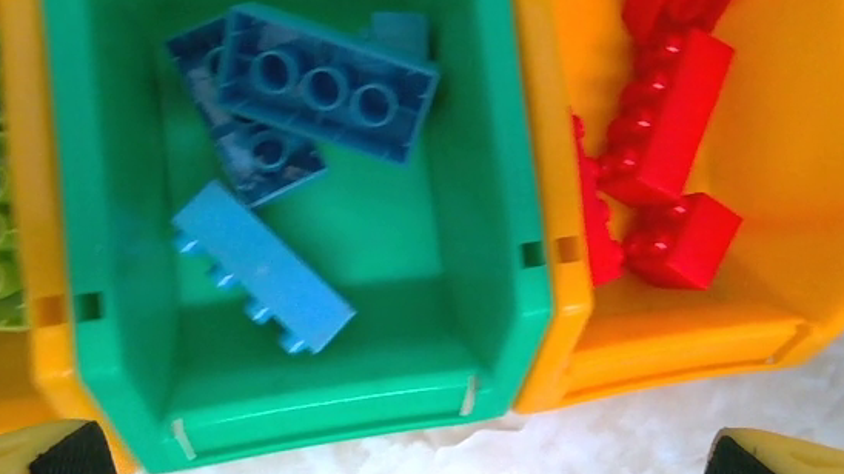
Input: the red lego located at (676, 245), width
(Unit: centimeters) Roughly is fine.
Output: 3 cm
